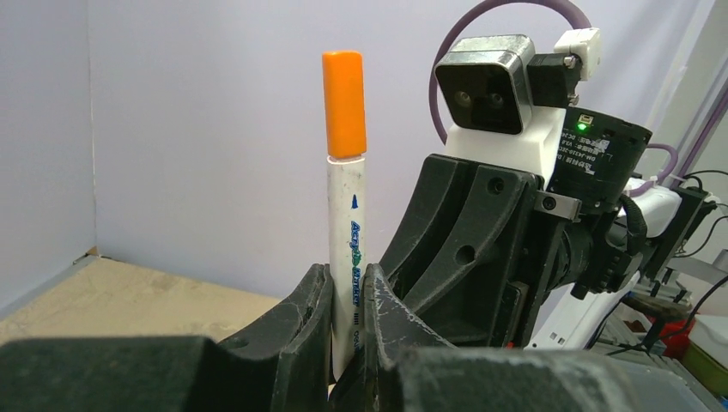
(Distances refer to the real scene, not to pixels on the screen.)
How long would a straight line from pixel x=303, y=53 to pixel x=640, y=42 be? approximately 58.9 centimetres
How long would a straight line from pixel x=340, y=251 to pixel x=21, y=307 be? approximately 71.6 centimetres
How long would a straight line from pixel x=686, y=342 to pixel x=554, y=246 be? approximately 268.4 centimetres
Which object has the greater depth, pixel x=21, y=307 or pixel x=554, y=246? pixel x=21, y=307
